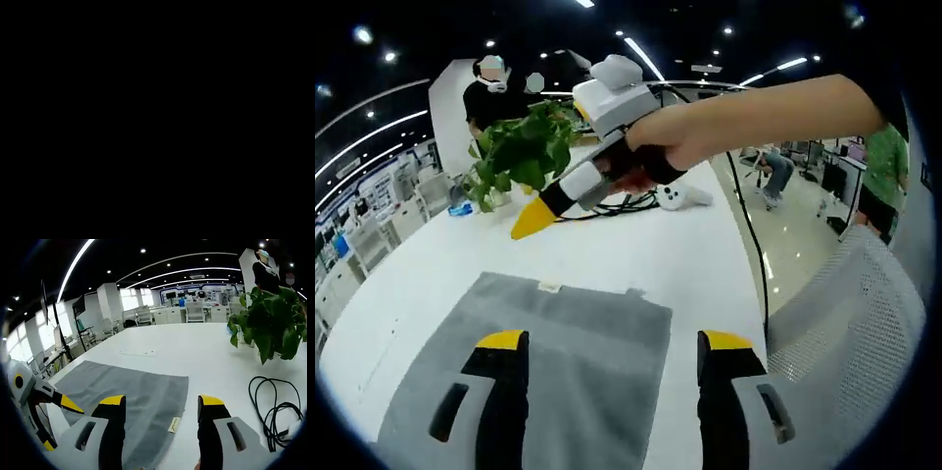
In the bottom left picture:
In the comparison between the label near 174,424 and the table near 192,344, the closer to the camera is the label.
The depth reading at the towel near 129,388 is 31.1 cm.
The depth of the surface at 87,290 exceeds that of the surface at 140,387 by 316.4 cm.
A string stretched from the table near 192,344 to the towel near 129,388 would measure 36.8 cm.
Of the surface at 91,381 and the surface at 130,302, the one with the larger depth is the surface at 130,302.
